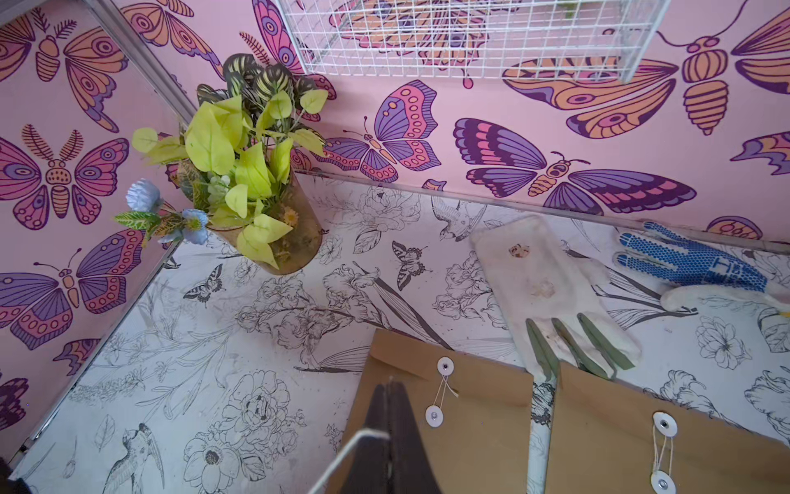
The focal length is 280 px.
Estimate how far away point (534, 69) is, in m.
0.370
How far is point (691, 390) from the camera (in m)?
0.361
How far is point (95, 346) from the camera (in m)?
0.591
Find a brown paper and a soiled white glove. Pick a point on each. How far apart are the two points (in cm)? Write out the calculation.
Brown paper: pixel (478, 445), depth ≈ 36.7 cm
Soiled white glove: pixel (561, 325), depth ≈ 41.5 cm
Gap in the image plane ≈ 19.4 cm
Depth gap = 41.5 - 36.7 = 4.8 cm
Total distance = √(gap in the image plane² + depth gap²) = √(19.4² + 4.8²) = 20.0 cm
